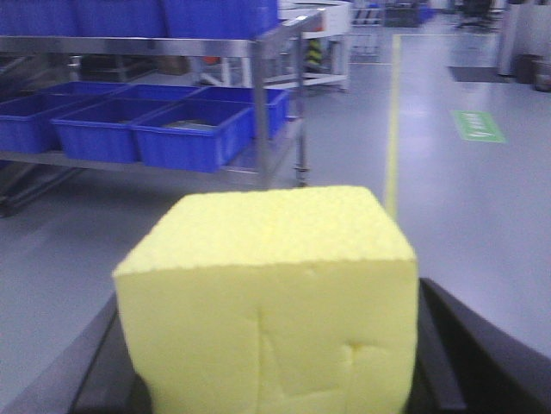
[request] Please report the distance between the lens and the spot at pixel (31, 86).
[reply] 2.321 meters
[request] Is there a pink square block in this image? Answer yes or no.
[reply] no
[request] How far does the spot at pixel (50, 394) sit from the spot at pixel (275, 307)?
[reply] 0.041 meters
